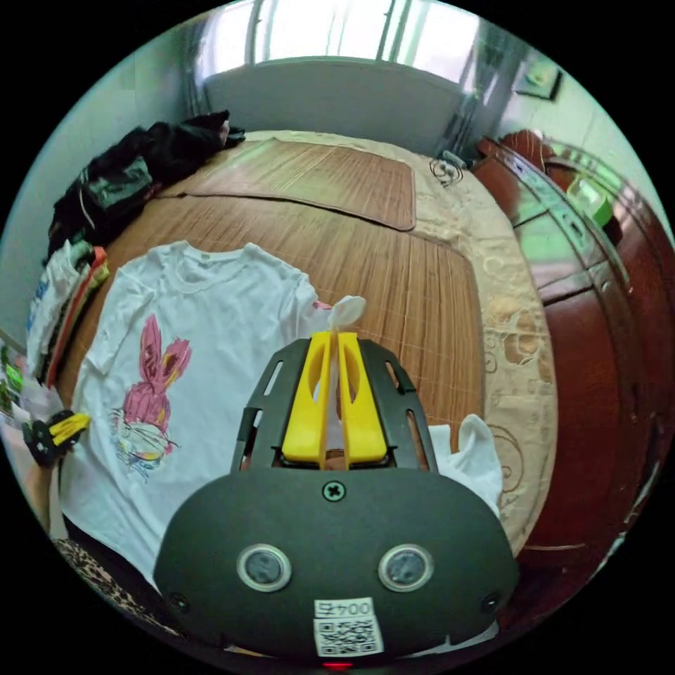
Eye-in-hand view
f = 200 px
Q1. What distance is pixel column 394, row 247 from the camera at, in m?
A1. about 0.400 m

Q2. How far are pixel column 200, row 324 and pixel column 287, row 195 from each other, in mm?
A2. about 420 mm

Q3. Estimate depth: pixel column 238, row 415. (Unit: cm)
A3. about 24.4 cm

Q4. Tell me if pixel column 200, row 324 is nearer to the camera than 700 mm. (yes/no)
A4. yes

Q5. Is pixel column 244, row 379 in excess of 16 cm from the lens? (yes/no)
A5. yes

